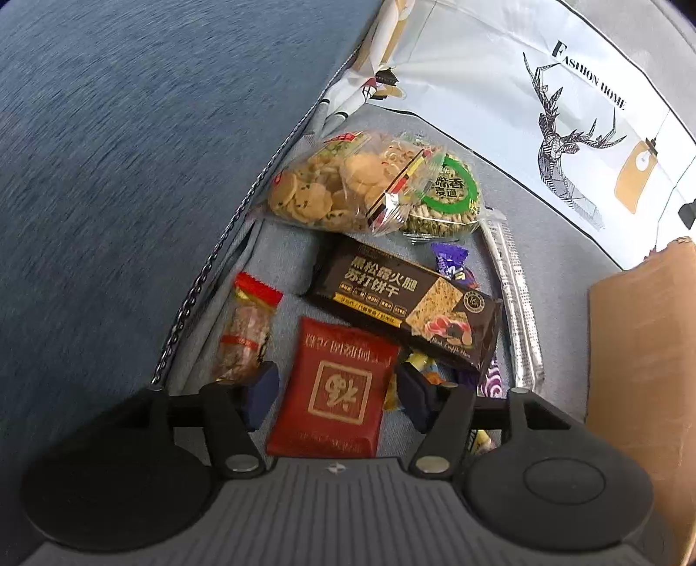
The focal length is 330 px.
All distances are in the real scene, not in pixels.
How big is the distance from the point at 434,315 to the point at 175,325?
0.419 feet

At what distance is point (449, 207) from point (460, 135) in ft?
0.459

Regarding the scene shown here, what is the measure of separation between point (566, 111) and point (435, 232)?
30.5cm

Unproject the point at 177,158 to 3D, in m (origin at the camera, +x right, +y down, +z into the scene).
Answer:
(-0.049, -0.040, 0.083)

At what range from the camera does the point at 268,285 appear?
0.181 m

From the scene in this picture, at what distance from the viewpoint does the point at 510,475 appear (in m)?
0.052

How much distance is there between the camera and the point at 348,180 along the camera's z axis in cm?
15.9

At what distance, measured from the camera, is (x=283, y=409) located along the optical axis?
15.6 cm

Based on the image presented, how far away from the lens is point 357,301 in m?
0.170

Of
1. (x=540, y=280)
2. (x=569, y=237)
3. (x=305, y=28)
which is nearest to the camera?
(x=305, y=28)

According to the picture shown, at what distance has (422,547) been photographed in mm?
39

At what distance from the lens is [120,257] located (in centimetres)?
7.3

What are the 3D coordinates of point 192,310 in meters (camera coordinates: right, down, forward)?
(-0.069, 0.009, 0.141)

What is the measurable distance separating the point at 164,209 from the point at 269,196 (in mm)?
100

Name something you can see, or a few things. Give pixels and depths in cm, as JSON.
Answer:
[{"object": "deer-print cover", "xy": [500, 87], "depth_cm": 29.4}, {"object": "blue armrest", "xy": [130, 152], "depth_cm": 6.3}, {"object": "red packet", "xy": [337, 387], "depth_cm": 16.2}, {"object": "grey seat cushion", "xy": [543, 243], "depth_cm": 25.9}]

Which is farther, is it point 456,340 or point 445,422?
point 456,340

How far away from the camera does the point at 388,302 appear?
0.555 feet

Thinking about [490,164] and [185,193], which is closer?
[185,193]
